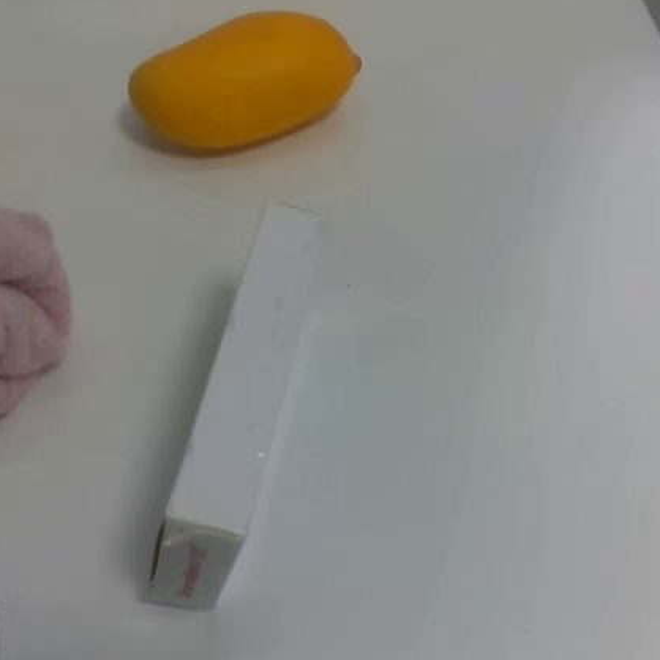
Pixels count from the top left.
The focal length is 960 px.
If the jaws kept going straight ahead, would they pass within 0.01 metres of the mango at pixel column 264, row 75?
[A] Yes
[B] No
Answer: [B] No
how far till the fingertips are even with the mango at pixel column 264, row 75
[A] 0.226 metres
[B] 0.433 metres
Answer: [B] 0.433 metres
